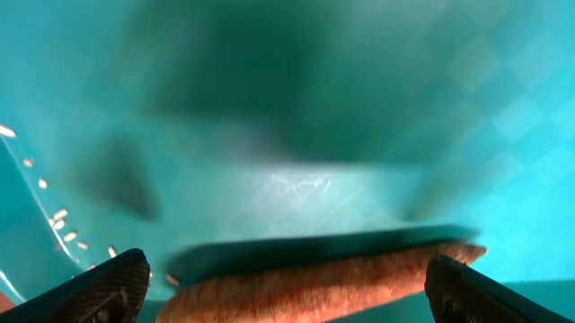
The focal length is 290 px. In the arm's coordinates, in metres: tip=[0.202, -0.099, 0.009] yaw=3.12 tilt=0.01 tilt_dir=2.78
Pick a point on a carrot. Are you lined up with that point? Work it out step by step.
Carrot: pixel (316, 292)
Spot straight below the gripper: (285, 232)
Gap right in the image ≈ 0.010 m
Gap up in the image ≈ -0.014 m
Image right, in the arm's axes = (cos(yaw), sin(yaw)) = (cos(3.12), sin(3.12)) = (-1.000, 0.022)
Image up, in the arm's axes = (-sin(yaw), cos(yaw)) = (-0.022, -1.000)
Move = gap right × image right + gap up × image up = 0.010 × (-1.000, 0.022) + (-0.014) × (-0.022, -1.000) = (-0.010, 0.014) m
New position = tip + move = (0.202, -0.099) + (-0.010, 0.014) = (0.192, -0.085) m
Distance to move = √((-0.010)² + 0.014²) = 0.017 m
Lined up (within 0.02 m)? 0.017 < 0.02, so yes
